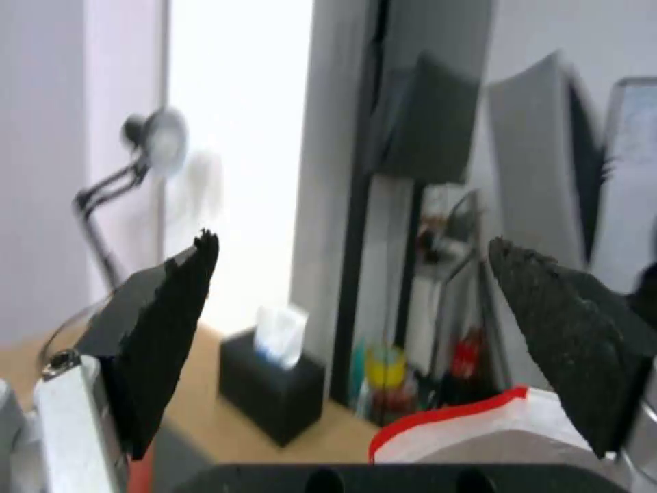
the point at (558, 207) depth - 4.6 ft
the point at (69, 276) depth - 4.0 ft
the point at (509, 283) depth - 0.4 ft
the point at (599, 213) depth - 4.8 ft
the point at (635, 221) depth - 6.7 ft
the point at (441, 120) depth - 3.3 ft
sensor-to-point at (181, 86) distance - 3.2 ft
